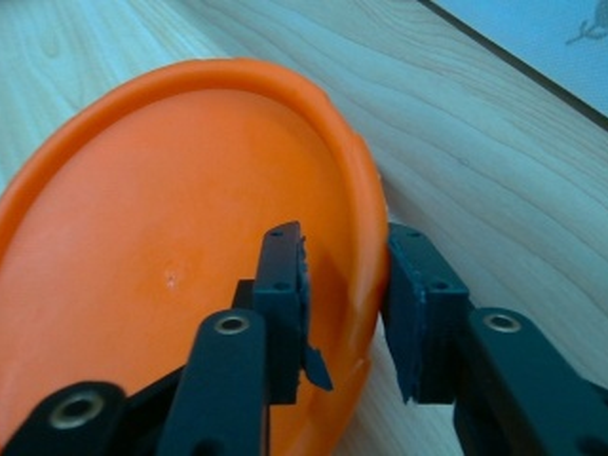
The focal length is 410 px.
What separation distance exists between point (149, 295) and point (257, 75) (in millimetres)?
82

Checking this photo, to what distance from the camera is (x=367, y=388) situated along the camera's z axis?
4.66 inches

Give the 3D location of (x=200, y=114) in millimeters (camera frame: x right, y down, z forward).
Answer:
(-40, -43, 159)

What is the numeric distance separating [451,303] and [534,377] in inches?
0.70

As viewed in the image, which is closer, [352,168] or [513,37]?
[352,168]

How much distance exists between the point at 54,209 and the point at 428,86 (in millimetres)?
154

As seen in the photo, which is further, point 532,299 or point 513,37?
point 513,37

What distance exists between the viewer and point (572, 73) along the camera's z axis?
14.0 centimetres

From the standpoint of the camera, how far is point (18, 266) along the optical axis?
0.485ft

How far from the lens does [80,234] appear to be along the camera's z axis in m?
0.149

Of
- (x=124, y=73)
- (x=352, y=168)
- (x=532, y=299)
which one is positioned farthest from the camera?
(x=124, y=73)

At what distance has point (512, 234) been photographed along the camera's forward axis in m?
0.131

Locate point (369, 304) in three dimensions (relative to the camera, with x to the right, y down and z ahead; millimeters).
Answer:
(14, 17, 89)

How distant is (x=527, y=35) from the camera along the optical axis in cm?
14.7

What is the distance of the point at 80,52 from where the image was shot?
0.212m

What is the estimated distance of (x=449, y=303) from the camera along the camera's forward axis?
0.070 metres

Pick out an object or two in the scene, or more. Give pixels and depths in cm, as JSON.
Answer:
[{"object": "orange plate", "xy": [152, 247], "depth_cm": 13.7}]

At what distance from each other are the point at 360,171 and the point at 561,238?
75mm
